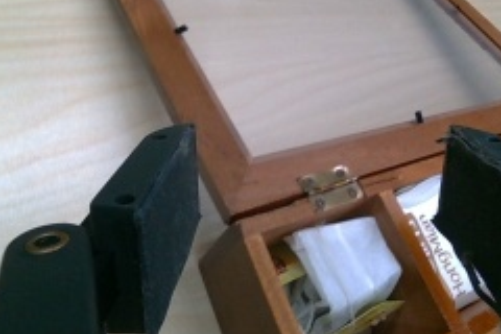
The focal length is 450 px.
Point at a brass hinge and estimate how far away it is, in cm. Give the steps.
Position in the image: (330, 188)
Edges: (325, 171), (336, 204)
Size in pixels = √((336 - 325)² + (204 - 171)²) = 35 px
Real size ≈ 1.4 cm
Distance from the camera = focal length · real size / size in pixels = 450 · 1.4 / 35 = 18.0 cm
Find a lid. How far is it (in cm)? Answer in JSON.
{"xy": [324, 57], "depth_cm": 29.1}
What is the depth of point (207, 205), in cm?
20.5
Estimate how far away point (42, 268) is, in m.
0.061
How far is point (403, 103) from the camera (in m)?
0.299
